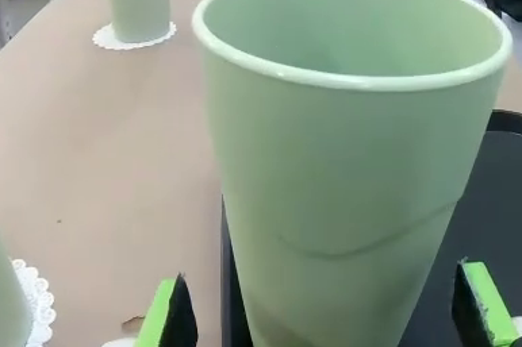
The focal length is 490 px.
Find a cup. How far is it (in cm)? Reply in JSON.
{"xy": [352, 81], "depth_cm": 9.7}
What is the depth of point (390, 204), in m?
0.117
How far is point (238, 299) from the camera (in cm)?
22.6
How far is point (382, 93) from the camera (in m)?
0.097
